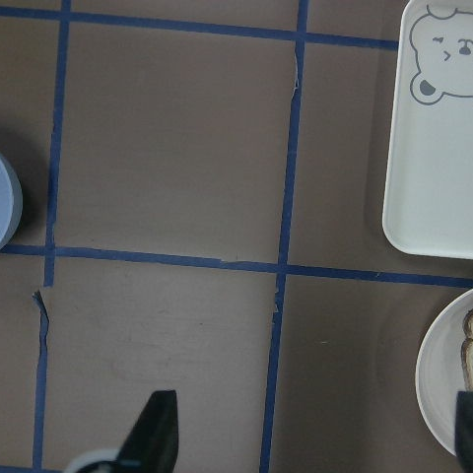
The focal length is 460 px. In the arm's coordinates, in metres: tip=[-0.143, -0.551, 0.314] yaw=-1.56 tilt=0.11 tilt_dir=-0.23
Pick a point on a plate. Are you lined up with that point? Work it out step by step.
Plate: pixel (438, 370)
Going straight down, the gripper lands at: (284, 292)
Gap right in the image: about 0.158 m
Gap up in the image: about -0.084 m
Image right, in the arm's axes = (cos(yaw), sin(yaw)) = (cos(-1.56), sin(-1.56)) = (0.011, -1.000)
Image up, in the arm's axes = (-sin(yaw), cos(yaw)) = (1.000, 0.011)
Move = gap right * image right + gap up * image up = 0.158 * (0.011, -1.000) + (-0.084) * (1.000, 0.011) = (-0.082, -0.159) m
Goal = tip + move = (-0.143, -0.551) + (-0.082, -0.159) = (-0.225, -0.710) m
Distance to move = sqrt((-0.082)^2 + (-0.159)^2) = 0.179 m
Lined up (within 0.02 m)? 0.179 >= 0.02, so no
